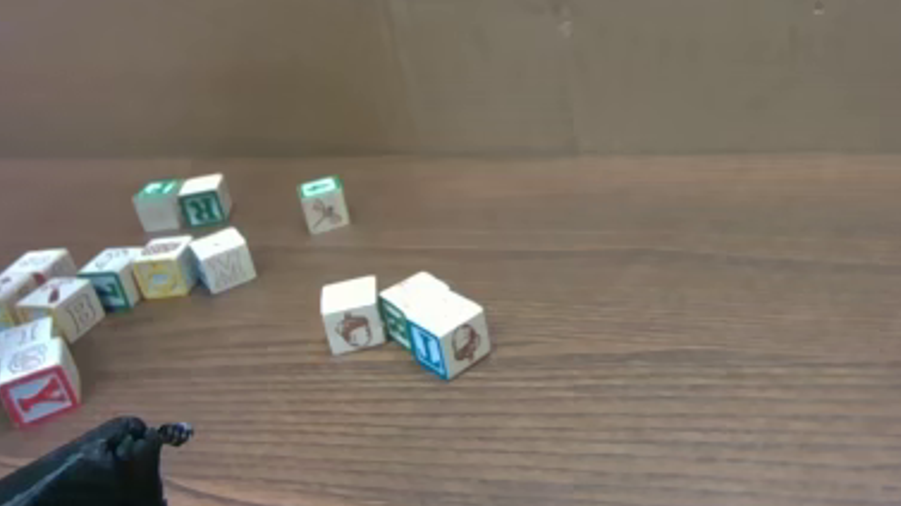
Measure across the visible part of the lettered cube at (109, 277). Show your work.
Real size ≈ 4.1 cm
Opposite edges: (109, 249), (109, 311)
Size in pixels = 311 - 249 = 62 px
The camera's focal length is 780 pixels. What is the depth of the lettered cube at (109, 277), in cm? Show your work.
Distance = focal length × real size / size in pixels = 780 × 4.1 / 62 = 51.6 cm
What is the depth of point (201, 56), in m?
0.72
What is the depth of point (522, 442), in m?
0.36
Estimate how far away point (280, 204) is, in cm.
63.4
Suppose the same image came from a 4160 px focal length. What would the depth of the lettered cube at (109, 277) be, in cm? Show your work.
Distance = focal length × real size / size in pixels = 4160 × 4.1 / 62 = 275.1 cm
